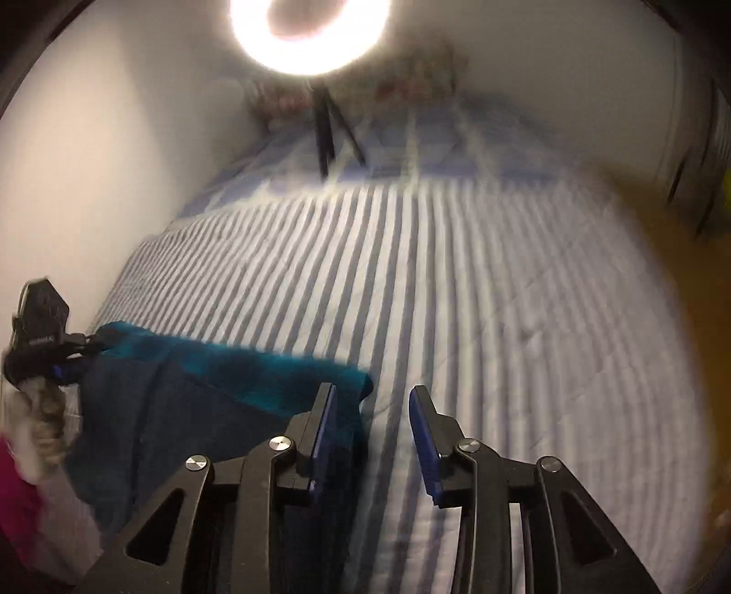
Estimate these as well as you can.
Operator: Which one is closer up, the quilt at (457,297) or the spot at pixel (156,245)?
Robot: quilt at (457,297)
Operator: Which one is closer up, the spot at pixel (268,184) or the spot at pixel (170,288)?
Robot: spot at pixel (170,288)
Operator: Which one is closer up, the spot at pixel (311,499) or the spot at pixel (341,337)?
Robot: spot at pixel (311,499)
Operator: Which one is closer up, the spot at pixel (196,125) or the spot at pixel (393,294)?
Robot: spot at pixel (393,294)
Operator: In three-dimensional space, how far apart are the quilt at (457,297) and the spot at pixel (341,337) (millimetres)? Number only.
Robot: 124
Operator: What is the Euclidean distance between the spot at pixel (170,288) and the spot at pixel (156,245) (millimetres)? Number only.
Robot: 236
